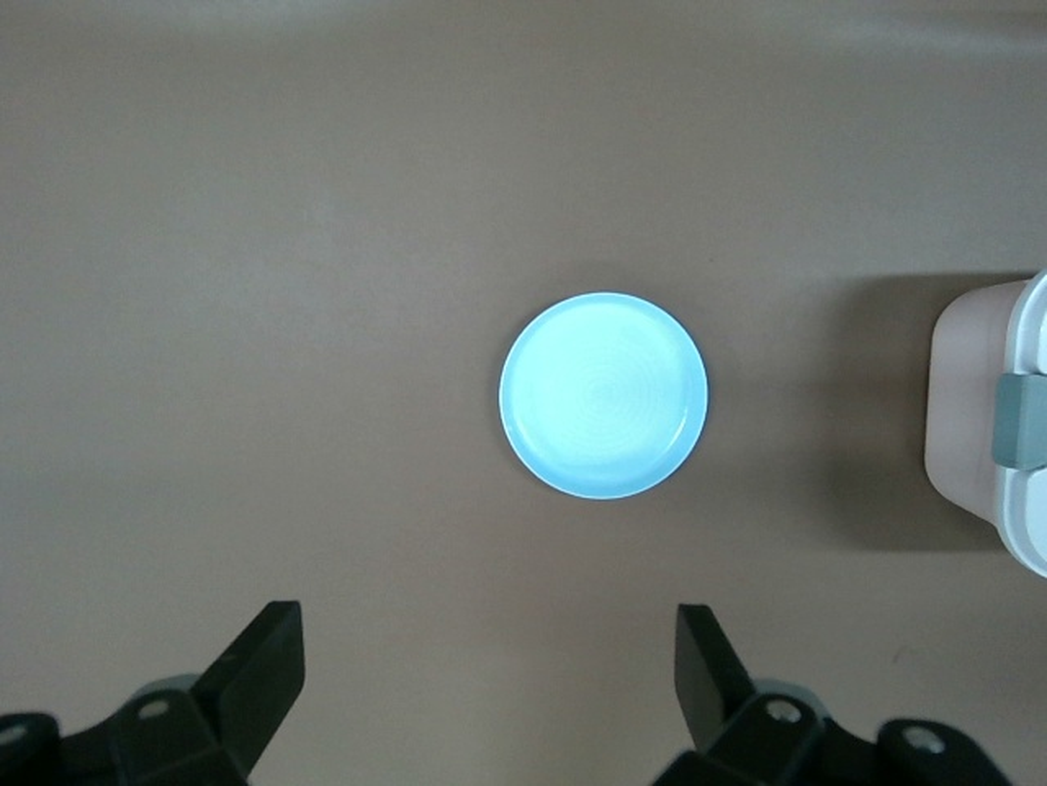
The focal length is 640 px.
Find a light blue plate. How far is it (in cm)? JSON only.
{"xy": [606, 385], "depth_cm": 57.9}
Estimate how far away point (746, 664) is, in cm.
61.1
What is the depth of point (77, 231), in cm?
57.8
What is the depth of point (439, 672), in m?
0.618
